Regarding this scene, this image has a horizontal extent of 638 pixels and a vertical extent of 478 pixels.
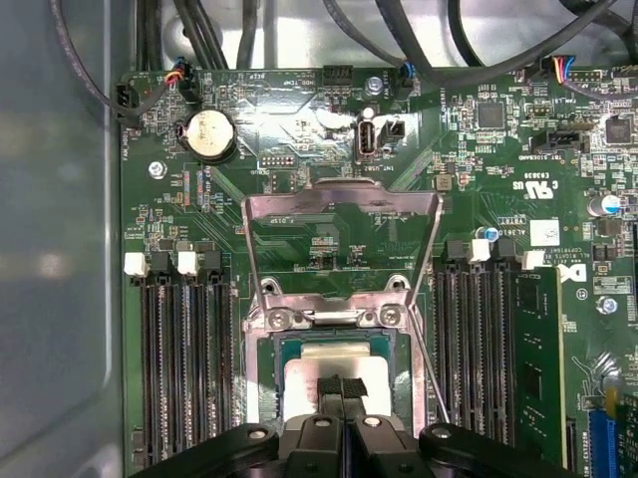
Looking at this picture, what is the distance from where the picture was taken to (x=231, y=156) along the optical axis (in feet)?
0.56

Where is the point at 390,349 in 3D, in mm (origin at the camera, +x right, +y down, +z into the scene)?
(30, 45, 167)

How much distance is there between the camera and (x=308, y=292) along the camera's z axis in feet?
0.56

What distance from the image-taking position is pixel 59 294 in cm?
13.2

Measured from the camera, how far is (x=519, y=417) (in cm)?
16.4

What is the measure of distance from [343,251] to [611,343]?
0.415ft

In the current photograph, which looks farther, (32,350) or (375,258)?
(375,258)

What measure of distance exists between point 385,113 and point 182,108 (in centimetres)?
8.9

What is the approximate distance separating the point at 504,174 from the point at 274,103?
4.22 inches

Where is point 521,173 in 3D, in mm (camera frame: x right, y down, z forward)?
(91, -31, 175)

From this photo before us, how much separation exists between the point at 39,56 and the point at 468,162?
0.17m

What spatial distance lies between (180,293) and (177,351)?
0.98 inches

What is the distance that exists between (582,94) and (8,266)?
0.23 metres

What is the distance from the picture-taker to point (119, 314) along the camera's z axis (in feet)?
0.55

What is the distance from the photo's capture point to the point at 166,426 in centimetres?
16.6

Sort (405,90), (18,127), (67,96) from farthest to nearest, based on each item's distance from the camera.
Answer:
1. (405,90)
2. (67,96)
3. (18,127)

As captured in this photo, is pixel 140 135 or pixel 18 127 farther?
pixel 140 135

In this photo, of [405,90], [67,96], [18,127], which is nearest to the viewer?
[18,127]

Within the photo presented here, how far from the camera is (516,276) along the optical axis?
16.4 cm

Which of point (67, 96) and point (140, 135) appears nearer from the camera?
point (67, 96)

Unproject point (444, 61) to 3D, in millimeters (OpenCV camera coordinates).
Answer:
(60, -88, 188)

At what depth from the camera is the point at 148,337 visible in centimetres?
16.6

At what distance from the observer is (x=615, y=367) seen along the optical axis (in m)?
0.17
